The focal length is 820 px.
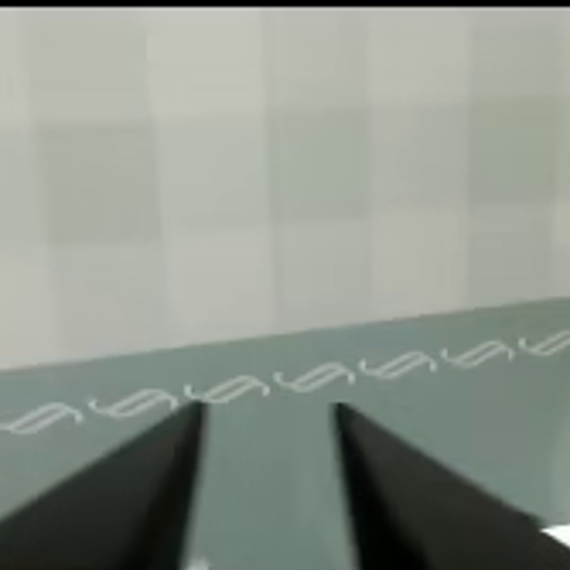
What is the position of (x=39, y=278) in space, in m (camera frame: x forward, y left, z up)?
(0.284, 0.085, 0.002)

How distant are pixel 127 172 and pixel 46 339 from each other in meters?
0.07

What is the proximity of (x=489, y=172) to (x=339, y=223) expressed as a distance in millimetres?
64

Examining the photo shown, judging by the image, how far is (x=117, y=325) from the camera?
29.5 centimetres

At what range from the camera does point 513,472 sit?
0.35 m

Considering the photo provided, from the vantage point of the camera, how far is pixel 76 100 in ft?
0.90

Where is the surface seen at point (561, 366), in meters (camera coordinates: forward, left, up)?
(0.349, -0.118, -0.035)

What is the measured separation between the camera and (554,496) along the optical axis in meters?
0.36

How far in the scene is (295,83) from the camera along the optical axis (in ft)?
0.95

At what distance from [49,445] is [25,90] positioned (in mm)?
126

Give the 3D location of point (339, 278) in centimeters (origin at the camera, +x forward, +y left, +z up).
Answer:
(31.3, -2.1, 0.3)

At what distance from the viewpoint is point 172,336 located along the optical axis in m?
0.30

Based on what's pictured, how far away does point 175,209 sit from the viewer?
0.29 m

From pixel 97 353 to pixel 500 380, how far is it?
0.17 m

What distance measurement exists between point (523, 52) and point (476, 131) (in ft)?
0.11

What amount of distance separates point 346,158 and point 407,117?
1.09 inches

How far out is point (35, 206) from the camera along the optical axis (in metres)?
0.28

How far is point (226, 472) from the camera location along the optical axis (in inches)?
12.57
